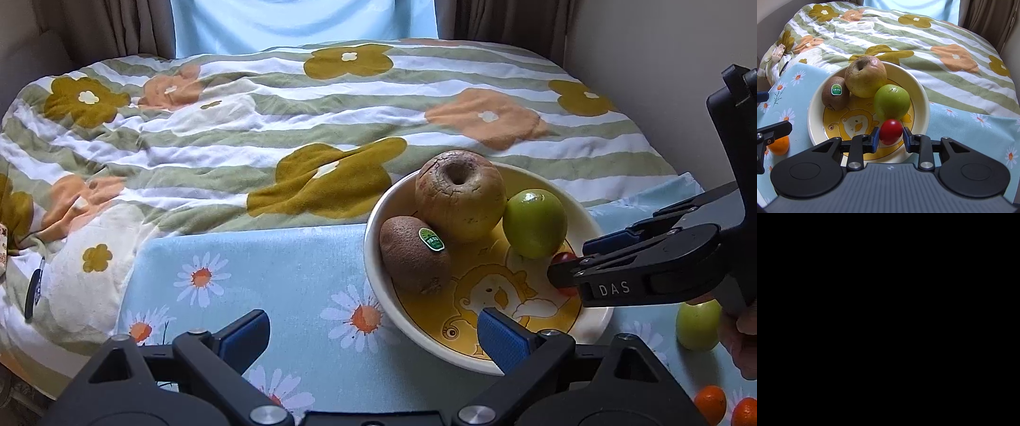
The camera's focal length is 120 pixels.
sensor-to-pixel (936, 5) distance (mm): 931
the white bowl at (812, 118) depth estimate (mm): 173
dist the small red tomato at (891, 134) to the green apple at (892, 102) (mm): 50
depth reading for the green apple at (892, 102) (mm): 165
